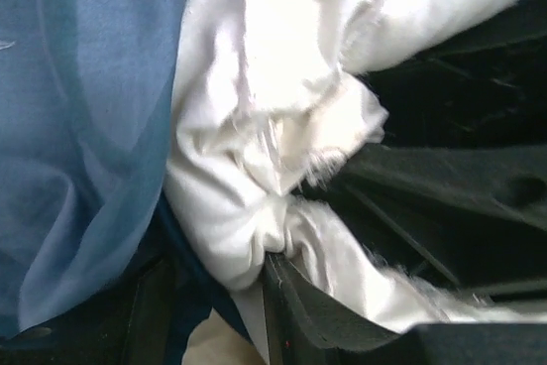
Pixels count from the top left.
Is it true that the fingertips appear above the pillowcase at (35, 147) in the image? No
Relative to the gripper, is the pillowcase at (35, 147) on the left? Yes
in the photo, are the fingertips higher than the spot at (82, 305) Yes
